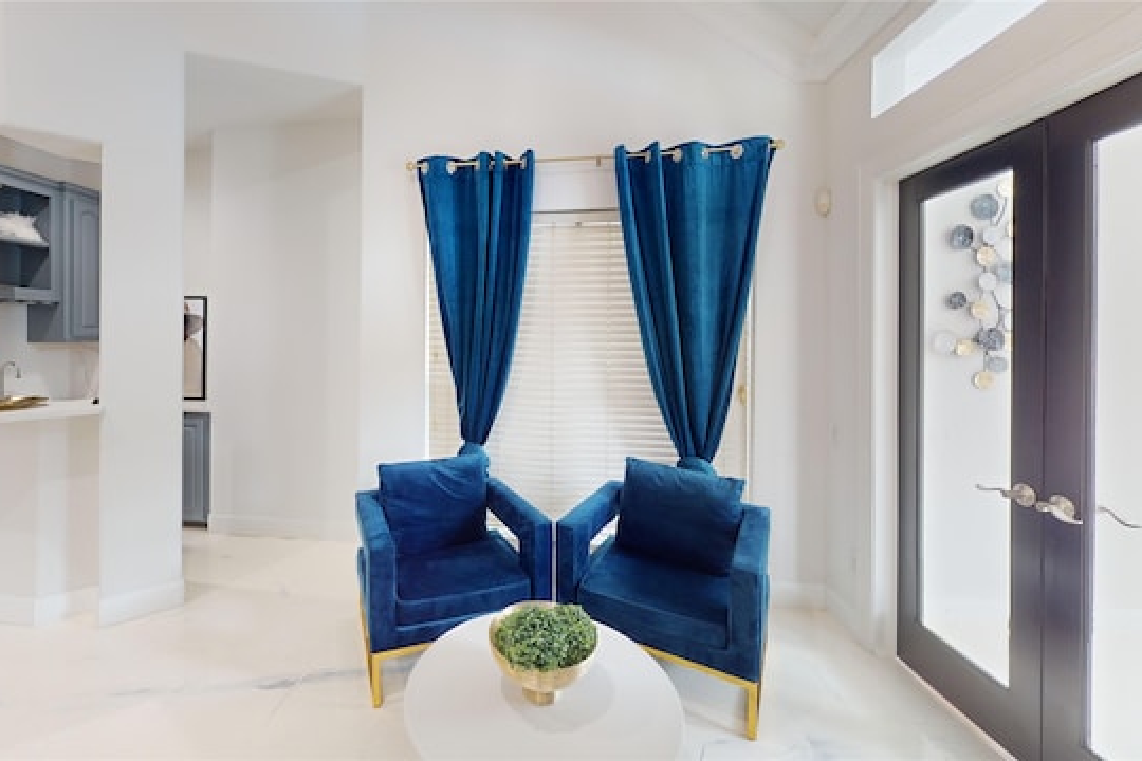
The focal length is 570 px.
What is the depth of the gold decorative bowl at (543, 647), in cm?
138.2
